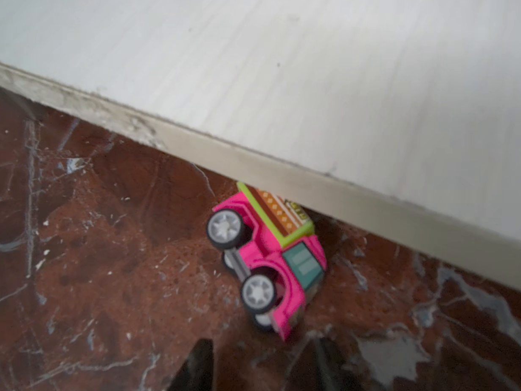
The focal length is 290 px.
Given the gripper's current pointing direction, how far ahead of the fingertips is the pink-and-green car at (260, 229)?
2.0 cm
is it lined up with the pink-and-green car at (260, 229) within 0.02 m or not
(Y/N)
N
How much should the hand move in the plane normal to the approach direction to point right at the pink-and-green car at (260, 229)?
0.2 cm right / 3.2 cm up
